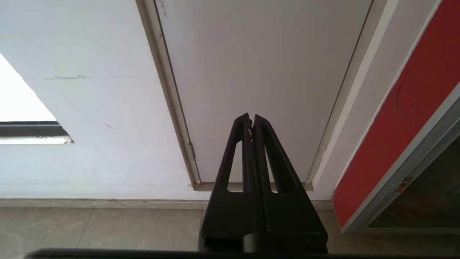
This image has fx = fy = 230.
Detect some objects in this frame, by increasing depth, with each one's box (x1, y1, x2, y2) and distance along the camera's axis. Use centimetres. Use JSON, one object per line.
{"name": "white door", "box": [157, 0, 371, 182], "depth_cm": 65.1}
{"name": "window", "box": [0, 54, 73, 144], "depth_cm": 89.9}

